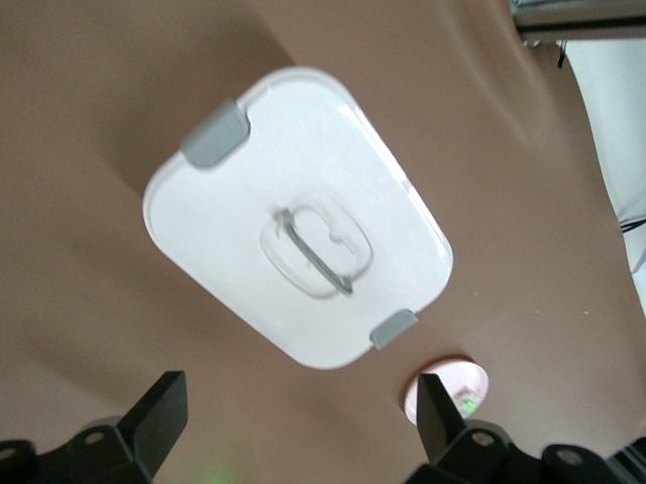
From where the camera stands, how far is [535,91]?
0.56 metres

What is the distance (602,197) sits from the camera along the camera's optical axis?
68.5cm

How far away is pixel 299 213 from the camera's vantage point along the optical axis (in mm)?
398

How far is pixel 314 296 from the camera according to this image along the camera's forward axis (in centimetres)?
45.3

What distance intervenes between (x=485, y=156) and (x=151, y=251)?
1.665 ft

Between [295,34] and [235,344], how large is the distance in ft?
1.52

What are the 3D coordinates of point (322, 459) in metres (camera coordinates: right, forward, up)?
(-0.008, 0.824, -0.452)

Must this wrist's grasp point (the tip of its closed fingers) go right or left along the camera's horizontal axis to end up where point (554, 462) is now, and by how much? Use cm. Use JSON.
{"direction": "right", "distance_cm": 6.6}

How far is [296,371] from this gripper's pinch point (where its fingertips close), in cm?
55.9

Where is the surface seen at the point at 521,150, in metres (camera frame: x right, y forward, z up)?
(0.303, 0.605, 0.149)

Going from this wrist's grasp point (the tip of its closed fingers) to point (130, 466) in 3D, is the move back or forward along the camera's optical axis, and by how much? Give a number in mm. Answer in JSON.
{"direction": "back", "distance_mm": 78}

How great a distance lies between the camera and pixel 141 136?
18.61 inches

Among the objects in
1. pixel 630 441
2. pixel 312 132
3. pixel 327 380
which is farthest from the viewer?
pixel 630 441

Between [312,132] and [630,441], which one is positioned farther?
[630,441]

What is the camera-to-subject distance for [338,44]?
0.48 meters

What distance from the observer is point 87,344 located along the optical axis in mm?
579

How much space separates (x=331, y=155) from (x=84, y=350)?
0.49m

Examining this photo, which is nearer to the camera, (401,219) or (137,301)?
(401,219)

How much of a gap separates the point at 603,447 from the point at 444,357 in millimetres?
720

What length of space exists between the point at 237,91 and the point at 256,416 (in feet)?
1.86

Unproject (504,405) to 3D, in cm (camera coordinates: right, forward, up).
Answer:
(41.1, 89.6, -36.8)

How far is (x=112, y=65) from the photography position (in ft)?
1.42

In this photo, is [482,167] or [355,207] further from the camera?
[482,167]

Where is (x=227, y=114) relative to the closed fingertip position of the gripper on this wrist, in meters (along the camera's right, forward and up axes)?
(-0.076, 0.177, 0.178)

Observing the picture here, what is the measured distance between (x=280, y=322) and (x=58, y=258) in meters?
0.31

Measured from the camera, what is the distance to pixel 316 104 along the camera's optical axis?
13.95 inches

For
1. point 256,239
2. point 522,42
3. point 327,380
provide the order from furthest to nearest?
point 327,380
point 522,42
point 256,239
